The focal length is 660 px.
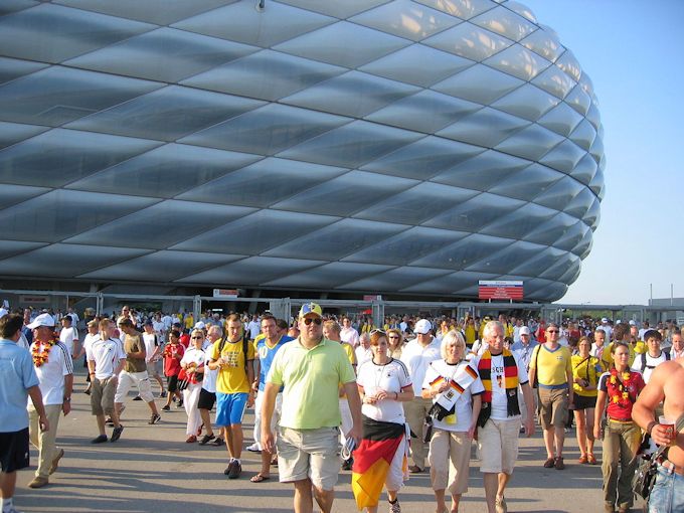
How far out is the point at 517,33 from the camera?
30.7m

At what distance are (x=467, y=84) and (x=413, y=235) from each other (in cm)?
679

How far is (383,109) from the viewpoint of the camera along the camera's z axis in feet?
84.1

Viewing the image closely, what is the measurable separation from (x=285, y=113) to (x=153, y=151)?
16.1 ft

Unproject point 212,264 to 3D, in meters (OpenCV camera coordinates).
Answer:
(-4.74, 0.28, 24.05)

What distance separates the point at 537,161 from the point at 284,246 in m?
13.5

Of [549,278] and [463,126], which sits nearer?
[463,126]

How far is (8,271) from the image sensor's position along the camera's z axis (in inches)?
853

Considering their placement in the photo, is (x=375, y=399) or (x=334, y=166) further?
(x=334, y=166)

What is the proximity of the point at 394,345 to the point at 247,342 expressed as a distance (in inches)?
66.7

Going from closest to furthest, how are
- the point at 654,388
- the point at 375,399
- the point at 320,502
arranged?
the point at 654,388 < the point at 320,502 < the point at 375,399

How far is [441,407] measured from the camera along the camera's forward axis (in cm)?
529

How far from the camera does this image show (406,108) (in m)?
26.1

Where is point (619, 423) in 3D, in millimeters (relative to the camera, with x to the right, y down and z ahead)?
(2441, 1475, 5773)

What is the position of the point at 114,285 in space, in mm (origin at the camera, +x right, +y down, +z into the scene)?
(-8279, 1042, 23812)

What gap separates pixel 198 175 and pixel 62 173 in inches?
172

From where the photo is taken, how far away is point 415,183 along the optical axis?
26.8 meters

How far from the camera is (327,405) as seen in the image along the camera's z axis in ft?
14.6

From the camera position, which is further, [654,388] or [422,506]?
[422,506]

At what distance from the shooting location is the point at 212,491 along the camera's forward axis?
5.91 m

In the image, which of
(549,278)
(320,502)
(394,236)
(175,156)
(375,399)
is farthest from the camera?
(549,278)

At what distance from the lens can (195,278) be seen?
24.2 meters

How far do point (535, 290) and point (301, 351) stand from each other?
1211 inches
